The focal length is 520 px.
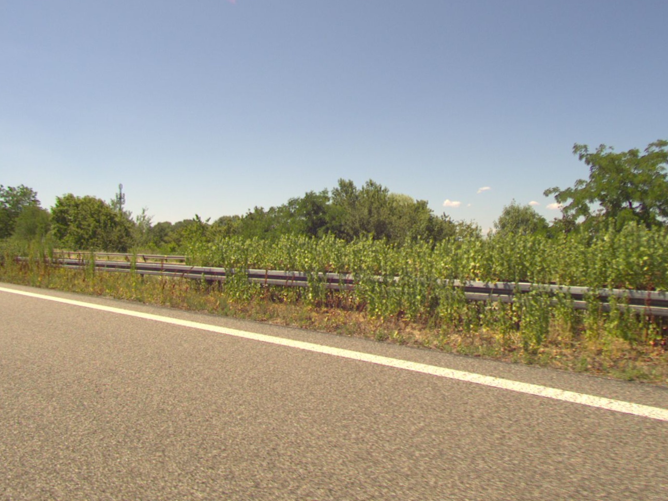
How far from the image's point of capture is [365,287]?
9192 millimetres

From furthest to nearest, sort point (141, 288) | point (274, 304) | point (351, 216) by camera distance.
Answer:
point (351, 216) → point (141, 288) → point (274, 304)

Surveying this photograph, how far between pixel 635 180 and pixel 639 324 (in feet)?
74.2

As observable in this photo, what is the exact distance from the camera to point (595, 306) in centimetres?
685

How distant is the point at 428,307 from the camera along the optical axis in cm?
823

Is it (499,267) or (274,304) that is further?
(274,304)

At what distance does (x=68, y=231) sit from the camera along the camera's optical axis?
73718 mm

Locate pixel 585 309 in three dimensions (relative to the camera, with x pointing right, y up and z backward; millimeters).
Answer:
(3415, -775, -7015)

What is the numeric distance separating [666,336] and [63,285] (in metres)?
15.2

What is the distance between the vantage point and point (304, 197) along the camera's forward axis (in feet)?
138

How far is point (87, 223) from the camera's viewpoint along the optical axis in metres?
74.4

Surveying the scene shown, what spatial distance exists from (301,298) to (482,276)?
414 cm

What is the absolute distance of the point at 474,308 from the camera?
7008 mm

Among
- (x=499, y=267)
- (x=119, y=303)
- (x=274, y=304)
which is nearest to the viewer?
(x=499, y=267)

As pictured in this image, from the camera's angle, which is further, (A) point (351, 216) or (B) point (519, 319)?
(A) point (351, 216)

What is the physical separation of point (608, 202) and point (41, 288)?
90.3 ft

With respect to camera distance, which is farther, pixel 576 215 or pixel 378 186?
pixel 378 186

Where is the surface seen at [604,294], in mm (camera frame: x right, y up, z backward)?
(3576, -567, -6816)

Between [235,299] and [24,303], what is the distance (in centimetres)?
523

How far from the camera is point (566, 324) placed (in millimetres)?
7964

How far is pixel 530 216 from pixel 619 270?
27799mm

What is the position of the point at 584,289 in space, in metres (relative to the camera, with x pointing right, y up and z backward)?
(3.38, -0.51, -6.98)

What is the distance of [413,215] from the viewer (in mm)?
43818
